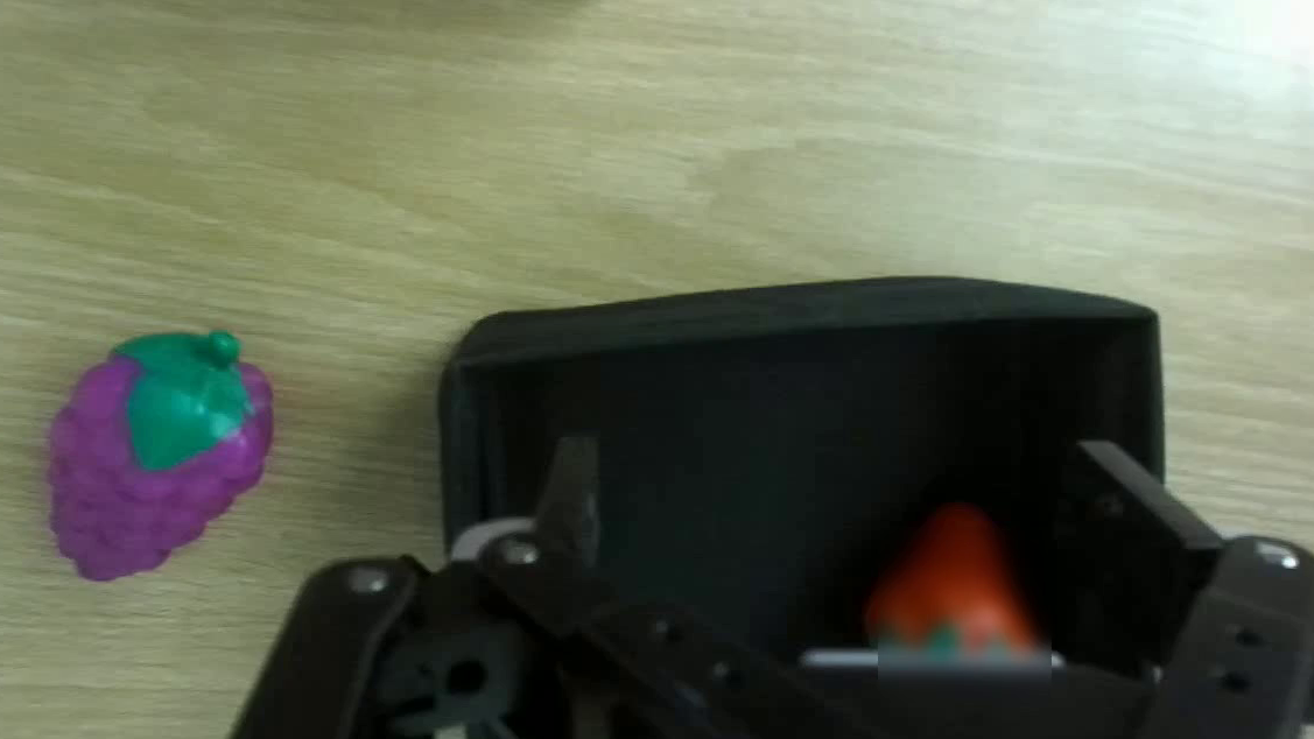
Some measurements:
**Question:** one of the plastic grapes how wide
1: 62 mm
2: 112 mm
3: 34 mm
**Answer:** 1

**Question:** Who is nearer to the camera, the plastic grapes or the red strawberry?
1: the plastic grapes
2: the red strawberry
**Answer:** 1

**Question:** From where this photo was taken, how far away is the black box?
1: 130 mm
2: 353 mm
3: 214 mm
4: 583 mm
**Answer:** 3

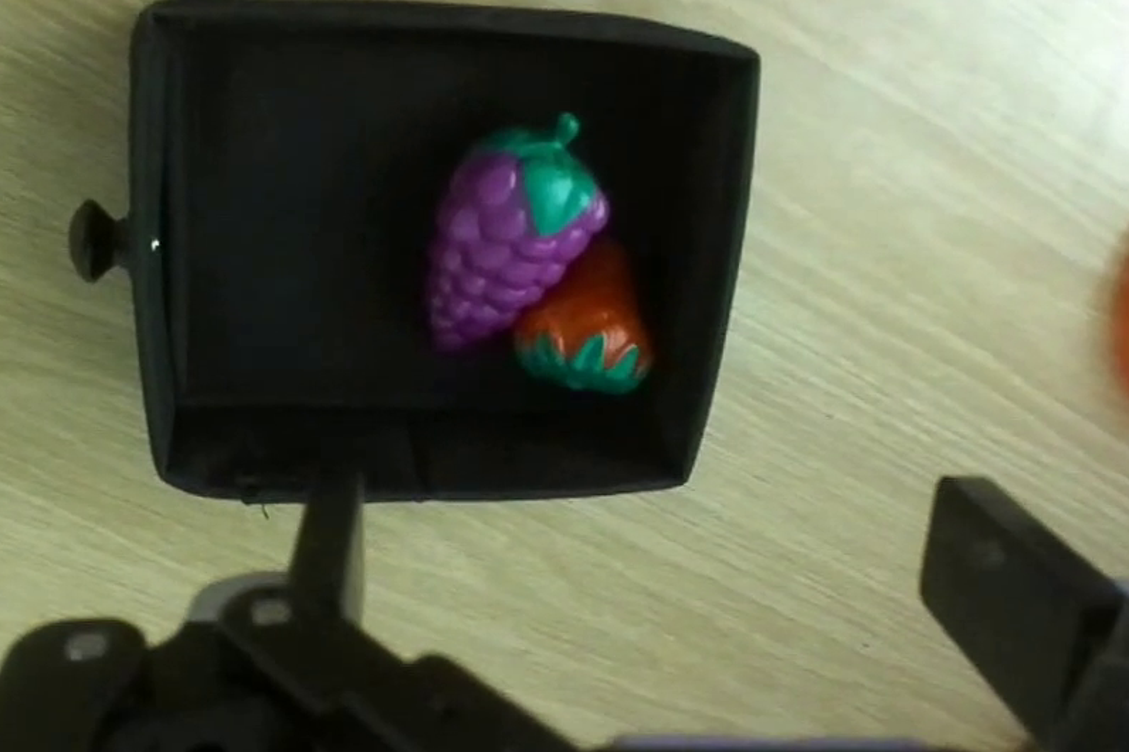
**Question:** the purple grapes how wide
1: 36 mm
2: 57 mm
**Answer:** 2

**Question:** From where this photo was taken, how far away is the purple grapes?
1: 305 mm
2: 608 mm
**Answer:** 1

